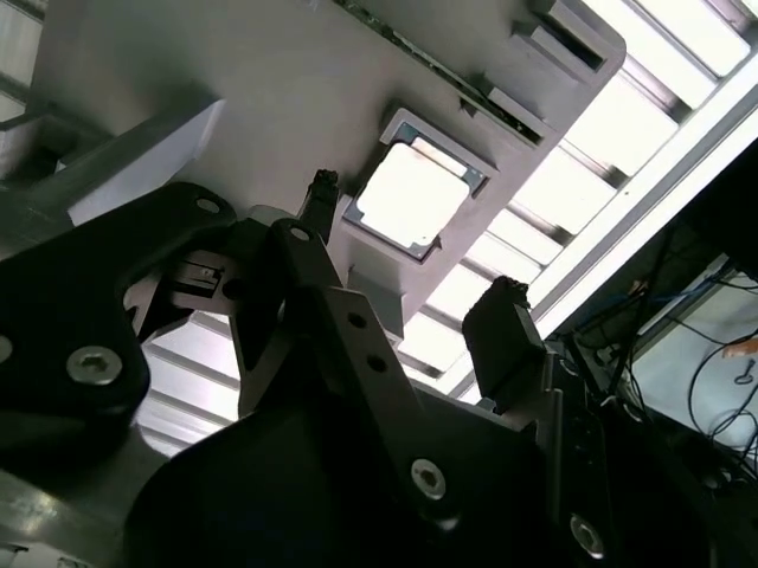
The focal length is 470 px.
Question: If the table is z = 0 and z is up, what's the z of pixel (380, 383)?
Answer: approximately 6.7 inches

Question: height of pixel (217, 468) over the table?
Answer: approximately 7.4 inches

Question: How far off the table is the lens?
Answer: approximately 8.8 inches

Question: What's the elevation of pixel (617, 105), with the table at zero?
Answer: approximately 0.0 inches

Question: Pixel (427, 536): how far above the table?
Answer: approximately 7.7 inches

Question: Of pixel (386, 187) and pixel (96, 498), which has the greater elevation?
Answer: pixel (96, 498)

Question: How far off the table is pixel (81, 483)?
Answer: approximately 7.5 inches

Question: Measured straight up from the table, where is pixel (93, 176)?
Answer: approximately 4.0 inches

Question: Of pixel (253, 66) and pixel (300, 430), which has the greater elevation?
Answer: pixel (300, 430)

